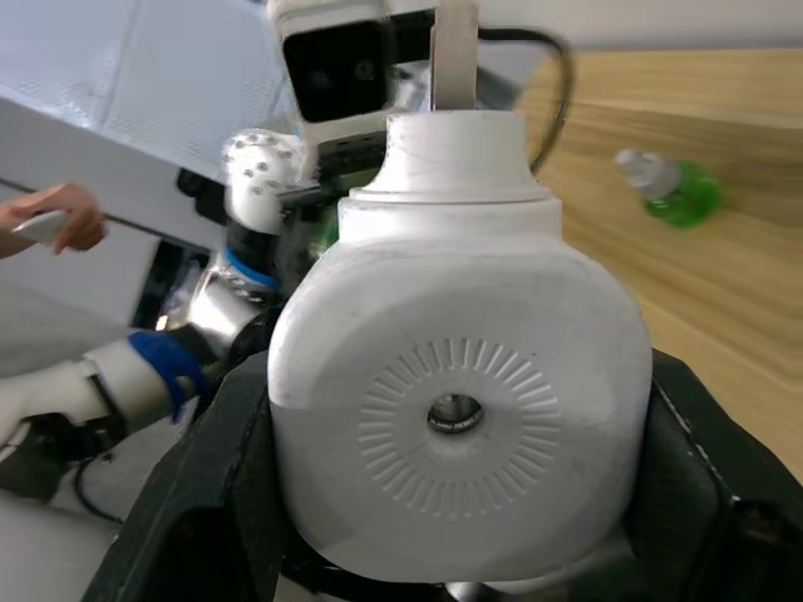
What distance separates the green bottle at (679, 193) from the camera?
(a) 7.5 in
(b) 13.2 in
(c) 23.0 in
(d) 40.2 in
b

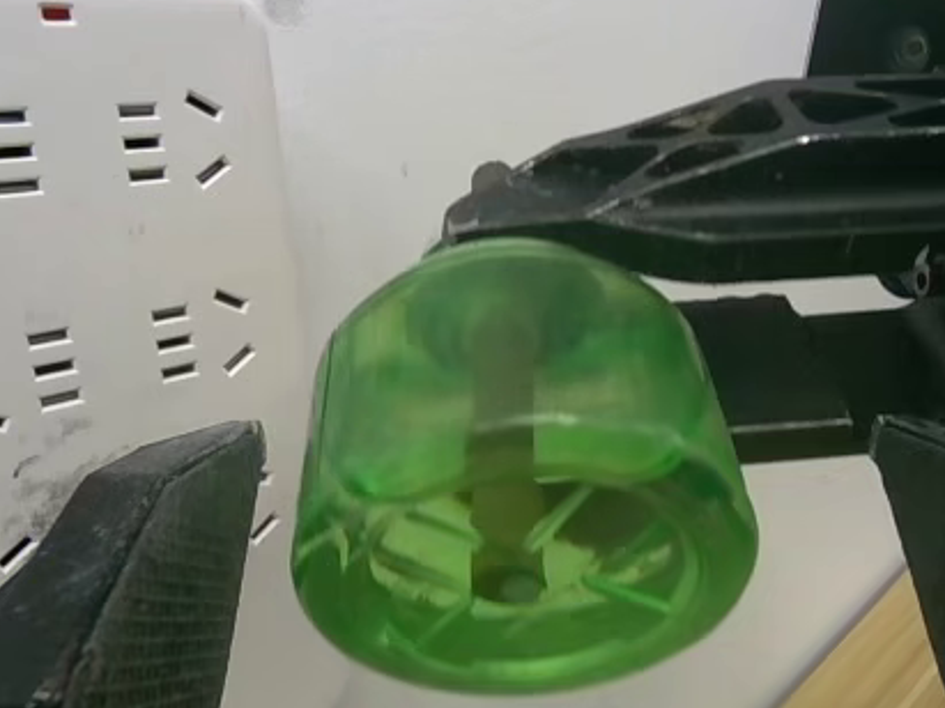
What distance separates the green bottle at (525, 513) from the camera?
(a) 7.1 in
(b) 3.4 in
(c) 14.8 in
b

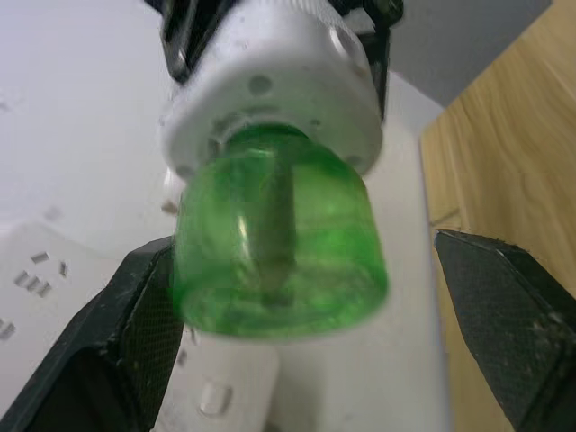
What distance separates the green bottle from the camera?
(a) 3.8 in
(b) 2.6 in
b

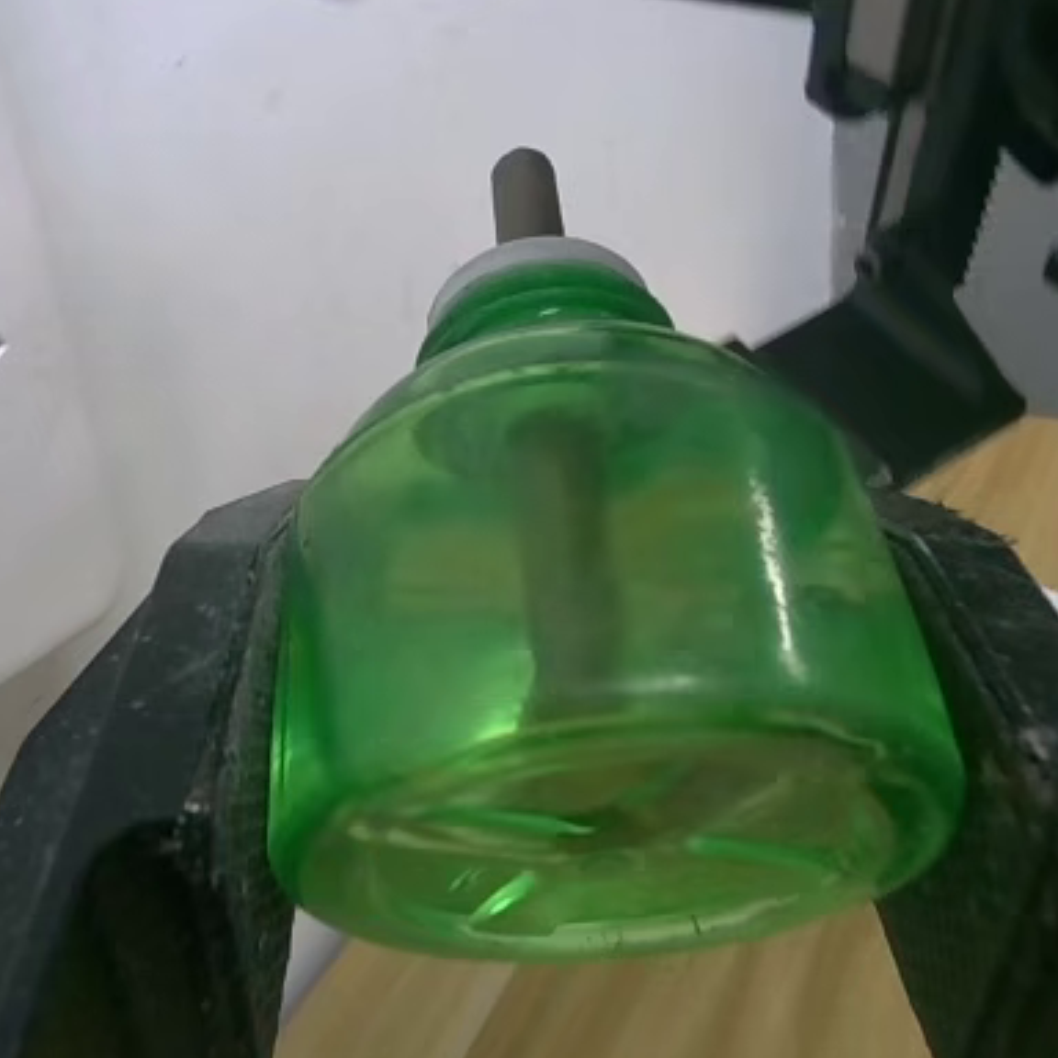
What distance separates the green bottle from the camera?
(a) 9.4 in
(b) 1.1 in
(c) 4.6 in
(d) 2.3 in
d

